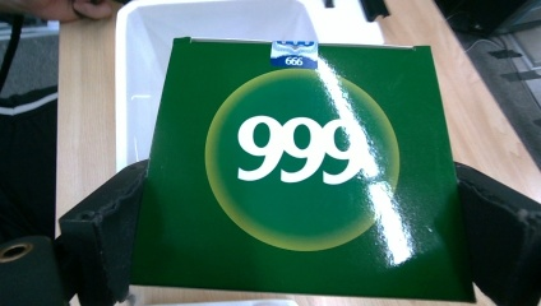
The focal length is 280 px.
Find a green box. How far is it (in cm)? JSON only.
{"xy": [301, 203], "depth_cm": 8.0}
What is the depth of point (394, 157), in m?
0.084
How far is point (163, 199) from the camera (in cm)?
8.0
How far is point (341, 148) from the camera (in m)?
0.085
